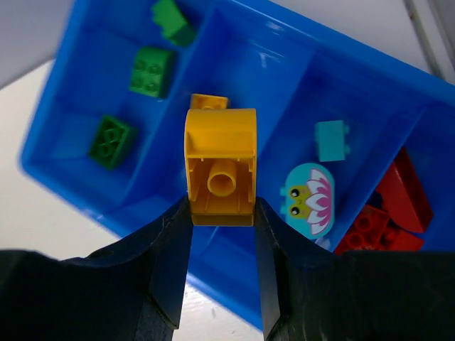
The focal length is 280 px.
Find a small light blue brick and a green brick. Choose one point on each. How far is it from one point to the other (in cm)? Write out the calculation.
Small light blue brick: pixel (330, 131), depth ≈ 21.8 cm
Green brick: pixel (153, 63), depth ≈ 26.0 cm
Offset in the image plane ≈ 16.6 cm
Depth offset = 26.0 − 21.8 = 4.2 cm
Total distance = √(offset in the image plane² + depth offset²) = √(16.6² + 4.2²) = 17.1 cm
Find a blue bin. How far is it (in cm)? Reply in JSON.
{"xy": [257, 53], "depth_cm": 25.6}
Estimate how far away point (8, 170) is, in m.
0.340
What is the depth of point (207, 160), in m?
0.133
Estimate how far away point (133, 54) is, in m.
0.271
